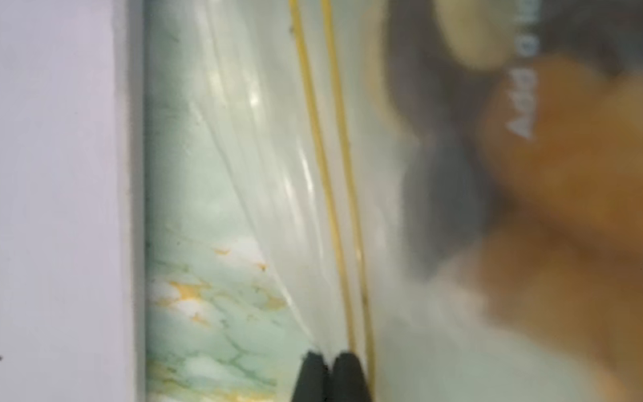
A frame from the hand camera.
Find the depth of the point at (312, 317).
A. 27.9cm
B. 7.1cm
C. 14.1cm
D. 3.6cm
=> C
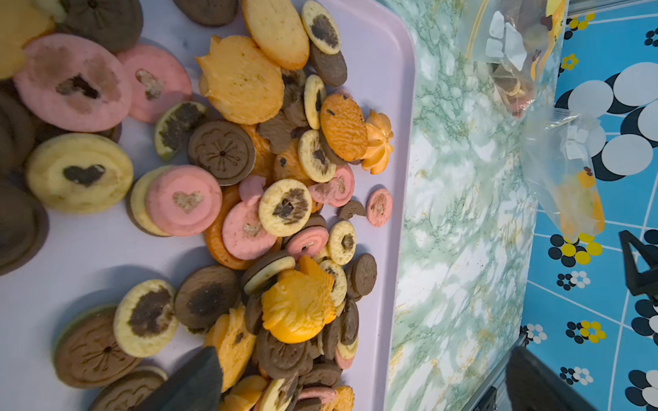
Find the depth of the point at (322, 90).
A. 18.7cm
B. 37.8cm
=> A
